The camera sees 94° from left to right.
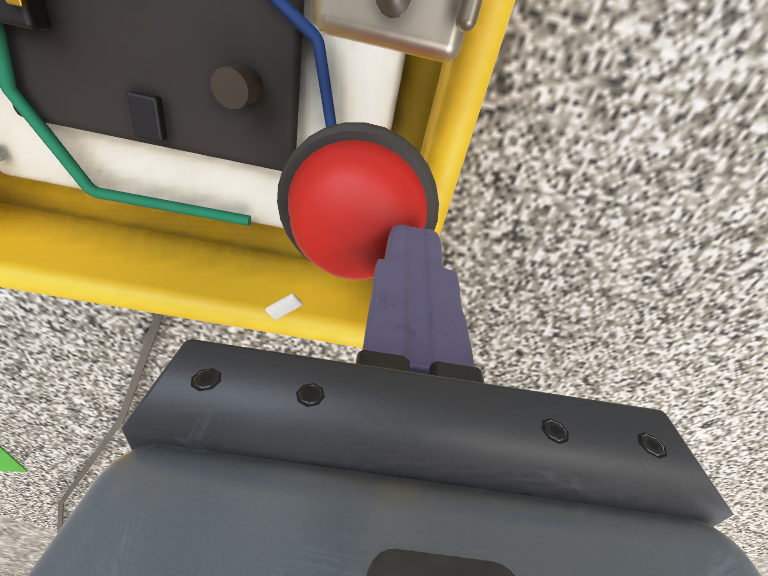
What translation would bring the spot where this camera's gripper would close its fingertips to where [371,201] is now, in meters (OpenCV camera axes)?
(-0.016, -0.020, -0.013)

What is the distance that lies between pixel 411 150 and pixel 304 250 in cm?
6.3

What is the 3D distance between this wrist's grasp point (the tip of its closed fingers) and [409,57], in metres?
0.151

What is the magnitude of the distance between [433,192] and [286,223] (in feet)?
0.232

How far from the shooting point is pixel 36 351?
430mm

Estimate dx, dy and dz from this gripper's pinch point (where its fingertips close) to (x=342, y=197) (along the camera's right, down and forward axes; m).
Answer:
(-0.027, -0.022, -0.014)

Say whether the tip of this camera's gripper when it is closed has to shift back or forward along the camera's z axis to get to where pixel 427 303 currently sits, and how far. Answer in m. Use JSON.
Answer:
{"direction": "back", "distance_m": 0.049}

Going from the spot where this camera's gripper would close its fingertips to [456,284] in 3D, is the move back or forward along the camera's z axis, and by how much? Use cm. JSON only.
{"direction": "back", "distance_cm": 3.9}

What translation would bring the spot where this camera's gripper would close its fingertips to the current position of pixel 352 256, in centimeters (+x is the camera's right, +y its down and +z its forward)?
(-2.4, 0.0, -0.1)

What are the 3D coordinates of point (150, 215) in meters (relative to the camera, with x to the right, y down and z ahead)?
(-0.193, -0.060, 0.294)

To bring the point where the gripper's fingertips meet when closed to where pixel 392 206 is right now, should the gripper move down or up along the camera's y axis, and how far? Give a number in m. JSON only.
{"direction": "up", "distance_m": 0.019}

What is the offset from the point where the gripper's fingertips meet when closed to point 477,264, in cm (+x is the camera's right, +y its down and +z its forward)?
(7.8, -0.9, 18.6)

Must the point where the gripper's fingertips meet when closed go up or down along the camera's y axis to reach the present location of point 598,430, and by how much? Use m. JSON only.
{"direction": "down", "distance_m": 0.039}

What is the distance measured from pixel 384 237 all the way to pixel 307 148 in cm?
5.0

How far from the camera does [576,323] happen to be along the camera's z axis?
1.231 ft

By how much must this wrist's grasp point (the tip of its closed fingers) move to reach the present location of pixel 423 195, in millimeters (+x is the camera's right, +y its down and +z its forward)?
(7, -28, 6)

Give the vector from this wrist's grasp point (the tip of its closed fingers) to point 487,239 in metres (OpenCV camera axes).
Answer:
(0.083, -0.030, 0.170)

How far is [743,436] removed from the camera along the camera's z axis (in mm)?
475

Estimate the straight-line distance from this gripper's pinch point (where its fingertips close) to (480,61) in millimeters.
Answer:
106

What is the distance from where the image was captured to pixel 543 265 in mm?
336
